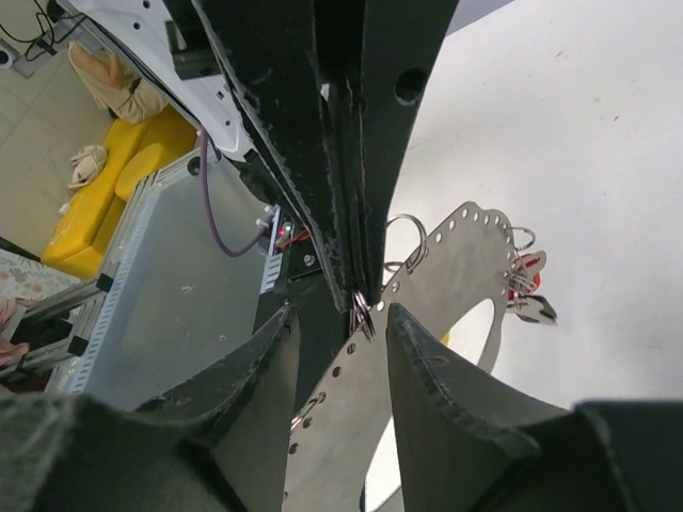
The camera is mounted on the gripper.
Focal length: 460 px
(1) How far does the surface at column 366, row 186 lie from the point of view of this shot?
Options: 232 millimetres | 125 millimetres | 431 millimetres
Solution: 125 millimetres
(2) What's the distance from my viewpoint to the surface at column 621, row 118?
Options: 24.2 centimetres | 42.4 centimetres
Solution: 42.4 centimetres
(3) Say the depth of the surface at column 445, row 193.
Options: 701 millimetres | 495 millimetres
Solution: 495 millimetres
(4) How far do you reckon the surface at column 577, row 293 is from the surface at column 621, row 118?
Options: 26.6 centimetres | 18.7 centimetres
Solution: 18.7 centimetres
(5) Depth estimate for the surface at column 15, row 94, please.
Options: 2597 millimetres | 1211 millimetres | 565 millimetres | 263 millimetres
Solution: 2597 millimetres
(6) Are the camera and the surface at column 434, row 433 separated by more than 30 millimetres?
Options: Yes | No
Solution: Yes
